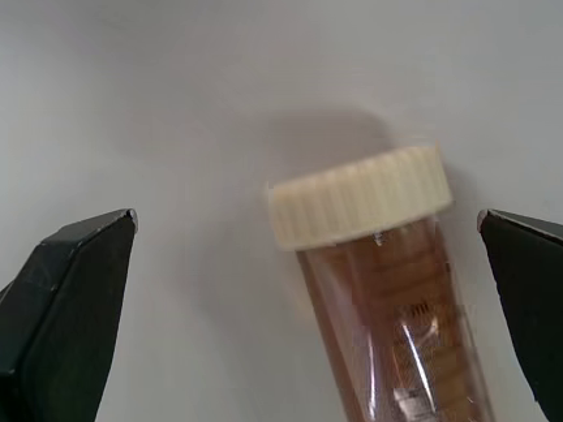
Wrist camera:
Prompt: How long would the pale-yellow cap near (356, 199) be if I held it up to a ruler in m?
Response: 0.037 m

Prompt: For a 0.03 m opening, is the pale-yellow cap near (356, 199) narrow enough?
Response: yes

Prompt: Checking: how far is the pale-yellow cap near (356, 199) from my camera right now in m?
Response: 0.099 m

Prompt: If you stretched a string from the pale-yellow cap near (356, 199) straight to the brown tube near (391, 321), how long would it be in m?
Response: 0.026 m

